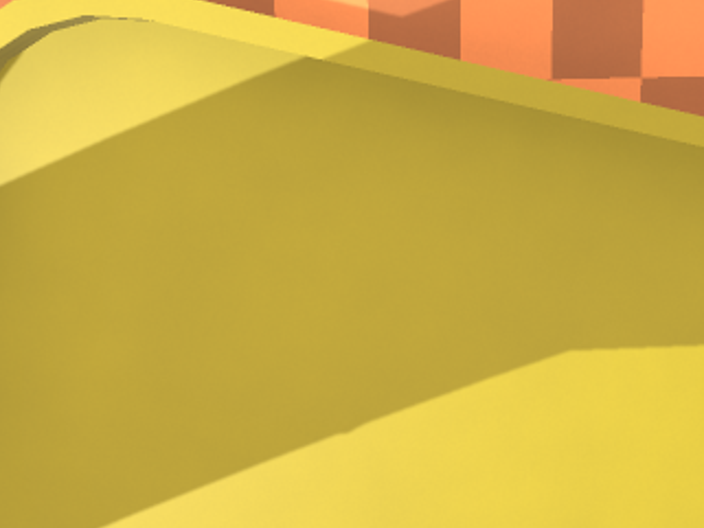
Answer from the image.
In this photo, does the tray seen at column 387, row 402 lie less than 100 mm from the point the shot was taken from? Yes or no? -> no
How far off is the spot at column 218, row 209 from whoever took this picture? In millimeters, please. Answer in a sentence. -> The distance from the camera to the spot at column 218, row 209 is 207 mm.
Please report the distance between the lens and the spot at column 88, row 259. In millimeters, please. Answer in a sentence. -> In this image, the depth of the spot at column 88, row 259 is roughly 209 mm.
